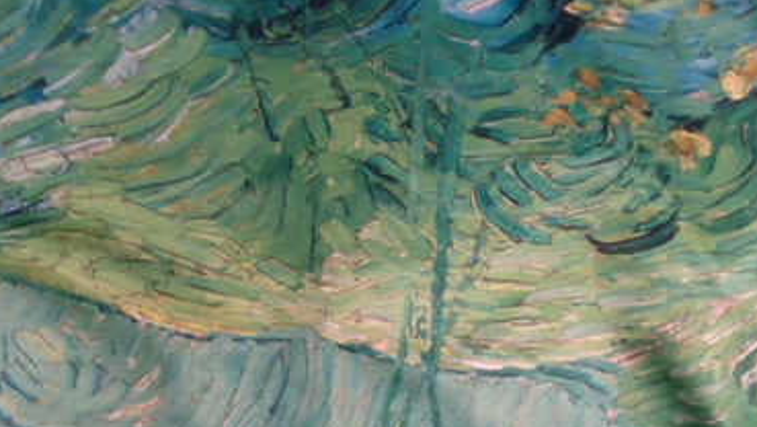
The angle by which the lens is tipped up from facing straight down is 3 degrees.
